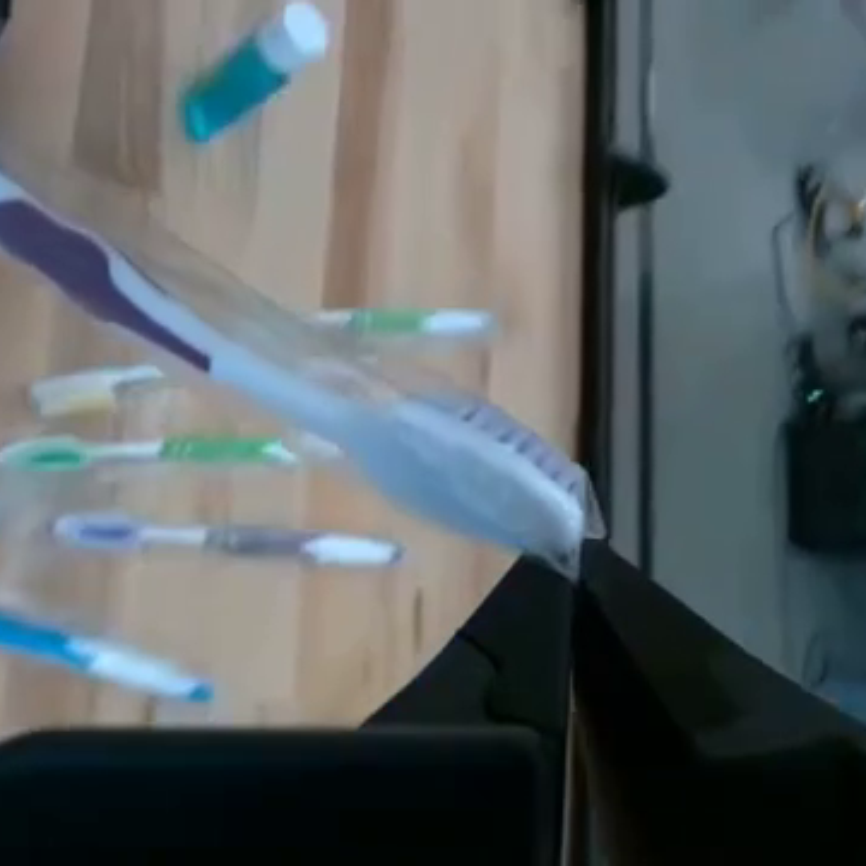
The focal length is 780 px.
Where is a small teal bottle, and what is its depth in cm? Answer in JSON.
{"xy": [282, 46], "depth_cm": 31.8}
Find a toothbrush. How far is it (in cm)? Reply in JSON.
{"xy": [116, 532], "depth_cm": 33.3}
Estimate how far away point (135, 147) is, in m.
0.354
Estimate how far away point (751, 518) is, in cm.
270.4
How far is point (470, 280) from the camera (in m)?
0.507
